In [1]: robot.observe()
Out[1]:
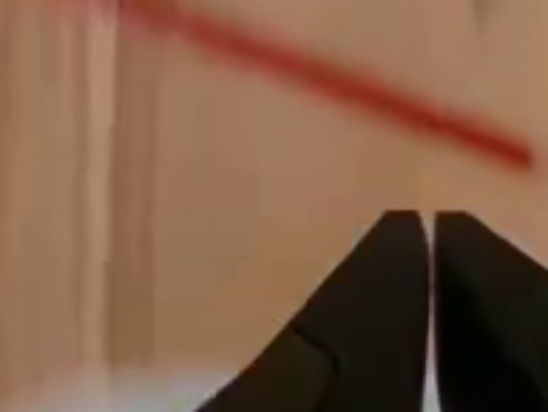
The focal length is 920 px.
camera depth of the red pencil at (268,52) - 0.273 meters
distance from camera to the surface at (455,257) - 0.091 meters
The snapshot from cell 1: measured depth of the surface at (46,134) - 0.271 meters
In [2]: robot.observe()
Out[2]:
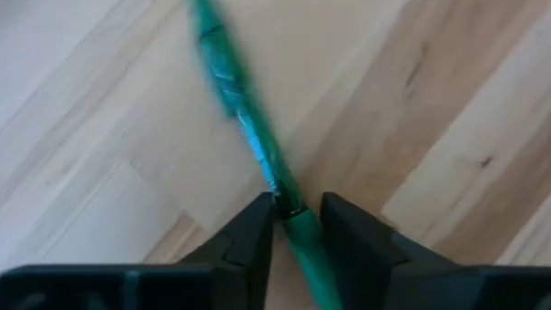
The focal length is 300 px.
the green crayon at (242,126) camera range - 0.102 meters
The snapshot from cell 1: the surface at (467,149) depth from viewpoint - 0.272 meters
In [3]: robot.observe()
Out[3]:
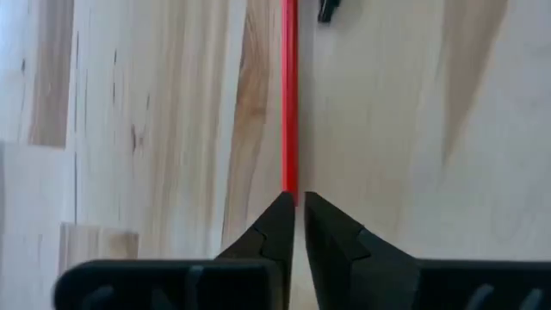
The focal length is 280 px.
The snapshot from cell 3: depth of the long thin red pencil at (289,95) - 0.140 meters
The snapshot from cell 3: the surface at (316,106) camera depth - 0.144 meters
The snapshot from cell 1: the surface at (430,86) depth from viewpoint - 0.273 meters
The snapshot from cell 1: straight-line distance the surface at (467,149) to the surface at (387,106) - 0.027 meters
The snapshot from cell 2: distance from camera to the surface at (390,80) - 0.108 meters
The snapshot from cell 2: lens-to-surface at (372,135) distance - 0.108 meters
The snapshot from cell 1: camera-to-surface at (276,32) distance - 0.273 meters
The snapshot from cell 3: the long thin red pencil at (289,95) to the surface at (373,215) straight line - 0.076 meters
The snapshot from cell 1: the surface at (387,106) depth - 0.273 meters
